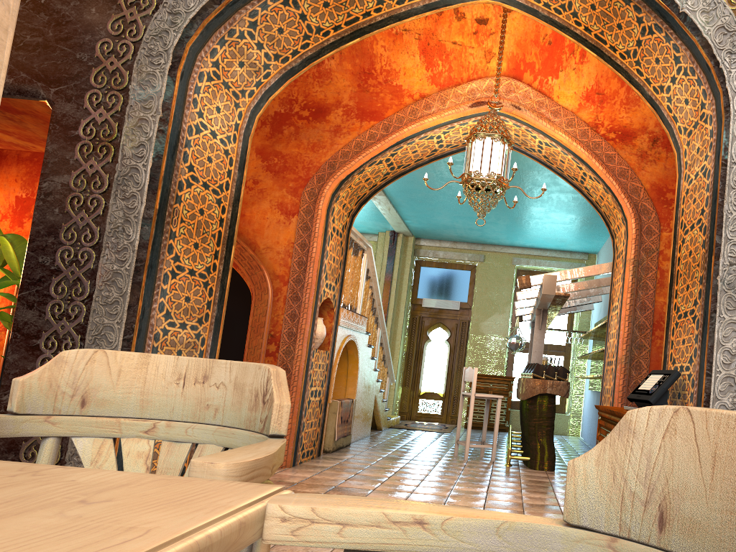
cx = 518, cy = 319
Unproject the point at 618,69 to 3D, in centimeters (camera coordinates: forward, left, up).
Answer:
(512, -82, 210)

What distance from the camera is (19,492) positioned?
28.0 inches

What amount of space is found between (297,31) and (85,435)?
414 cm

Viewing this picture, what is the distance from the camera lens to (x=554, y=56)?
7016 mm

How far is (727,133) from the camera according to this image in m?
3.97

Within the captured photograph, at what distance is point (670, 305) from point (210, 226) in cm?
360

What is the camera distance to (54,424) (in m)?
1.45

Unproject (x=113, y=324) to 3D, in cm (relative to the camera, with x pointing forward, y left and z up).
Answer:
(373, 245, -3)

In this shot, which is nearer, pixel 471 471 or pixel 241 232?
pixel 241 232

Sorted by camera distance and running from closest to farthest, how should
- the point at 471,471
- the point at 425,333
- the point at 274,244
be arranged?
the point at 274,244 < the point at 471,471 < the point at 425,333

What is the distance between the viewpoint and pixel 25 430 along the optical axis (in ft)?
4.61

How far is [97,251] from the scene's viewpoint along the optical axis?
3867 mm

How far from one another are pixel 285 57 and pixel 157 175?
158 cm

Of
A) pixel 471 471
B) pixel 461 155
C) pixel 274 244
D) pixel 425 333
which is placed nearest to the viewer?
pixel 274 244

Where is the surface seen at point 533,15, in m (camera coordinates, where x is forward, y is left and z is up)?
(5.19, -0.11, 2.58)

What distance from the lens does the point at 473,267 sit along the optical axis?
595 inches

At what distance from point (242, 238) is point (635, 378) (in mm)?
4856

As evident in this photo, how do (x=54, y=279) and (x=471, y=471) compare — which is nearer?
(x=54, y=279)

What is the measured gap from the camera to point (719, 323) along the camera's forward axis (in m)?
3.75

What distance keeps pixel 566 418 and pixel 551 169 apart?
7717 millimetres

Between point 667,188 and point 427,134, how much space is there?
2.98m

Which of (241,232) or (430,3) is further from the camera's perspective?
(241,232)

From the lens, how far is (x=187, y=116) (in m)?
4.15
